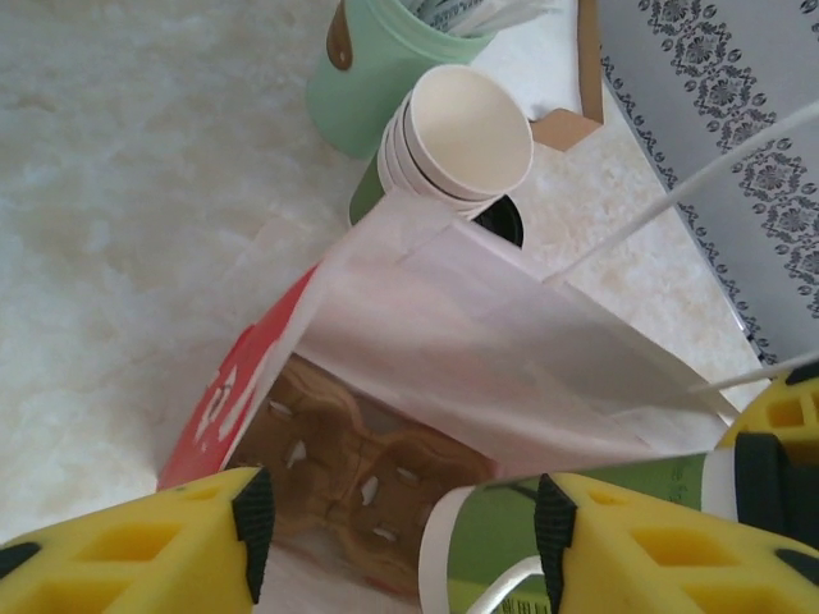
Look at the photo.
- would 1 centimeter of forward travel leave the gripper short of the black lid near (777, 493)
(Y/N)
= Y
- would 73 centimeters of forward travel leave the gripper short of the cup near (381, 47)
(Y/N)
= N
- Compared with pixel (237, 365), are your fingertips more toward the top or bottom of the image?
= bottom
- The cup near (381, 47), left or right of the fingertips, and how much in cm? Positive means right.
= -1.6
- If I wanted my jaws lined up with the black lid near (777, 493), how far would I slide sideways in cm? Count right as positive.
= 9.6
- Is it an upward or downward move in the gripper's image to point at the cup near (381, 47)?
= up
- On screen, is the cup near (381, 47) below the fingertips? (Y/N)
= N
